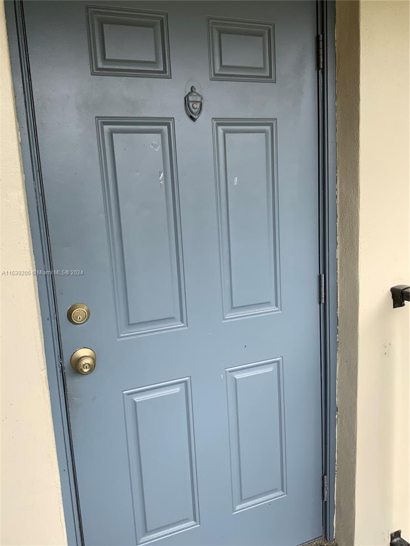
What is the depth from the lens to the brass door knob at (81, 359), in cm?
133.5
